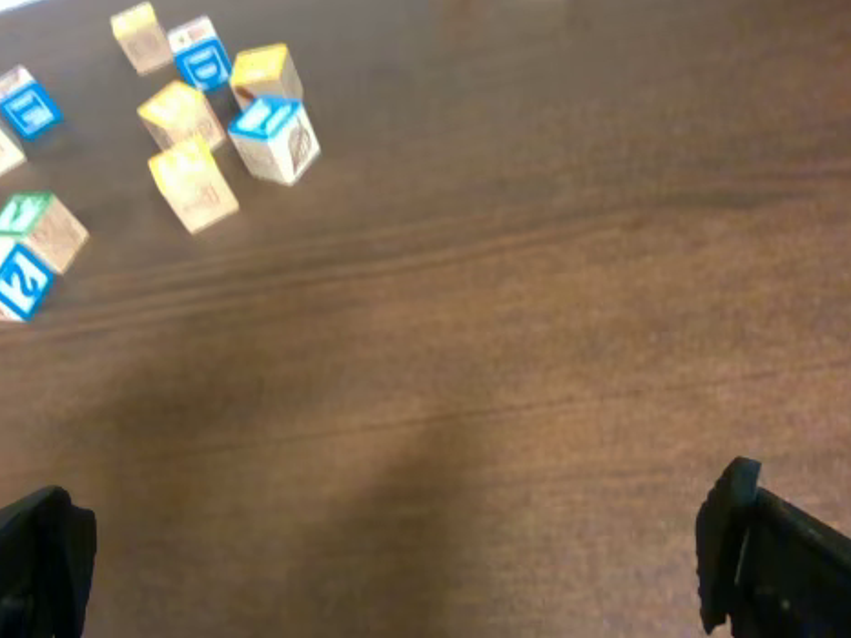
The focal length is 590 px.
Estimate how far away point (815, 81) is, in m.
0.26
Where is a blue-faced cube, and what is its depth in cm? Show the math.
Position in the image: (19, 97)
Endpoints: (6, 117), (43, 89)
Apparent span = √((43 - 6)² + (117 - 89)²) = 46 px
Real span ≈ 3.0 cm
Depth = focal length · real span / apparent span = 590 · 3.0 / 46 = 38.5 cm
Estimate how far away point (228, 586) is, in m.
0.20
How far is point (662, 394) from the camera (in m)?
0.20
